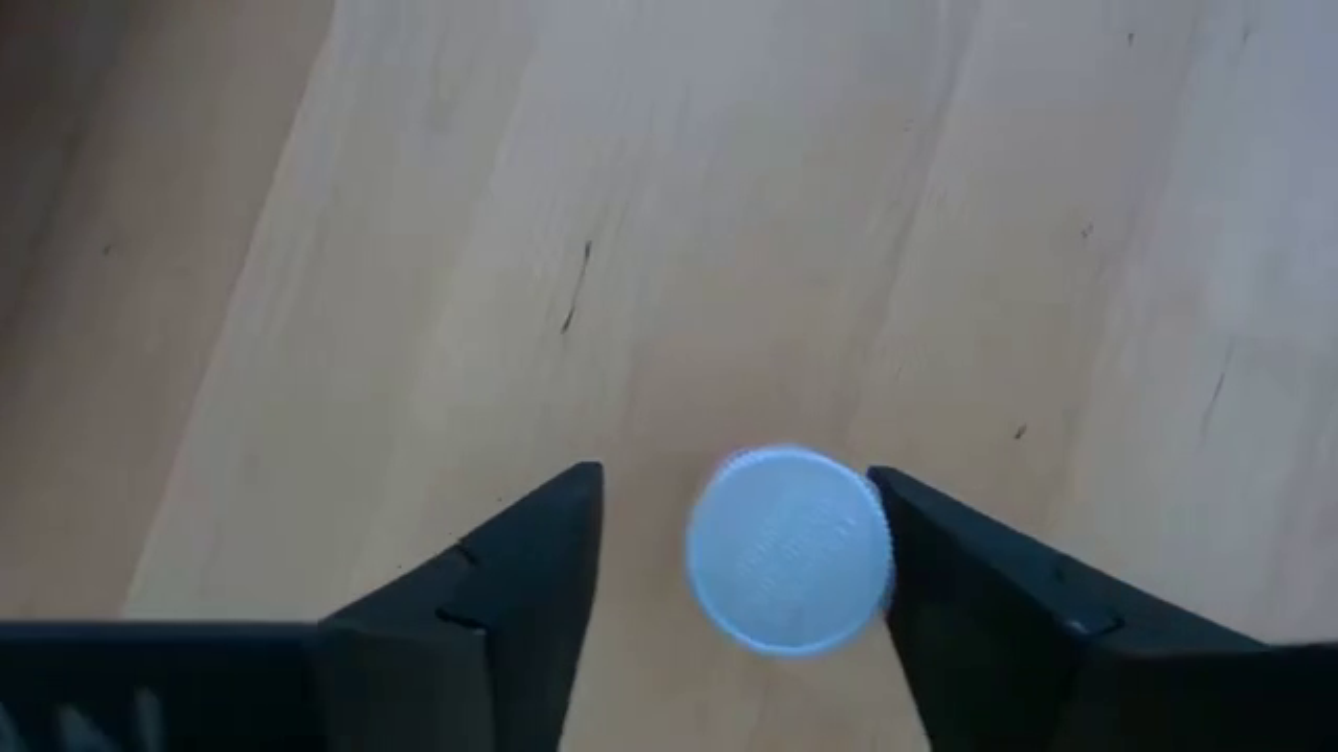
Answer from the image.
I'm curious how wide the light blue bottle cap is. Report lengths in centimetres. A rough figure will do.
3 cm.
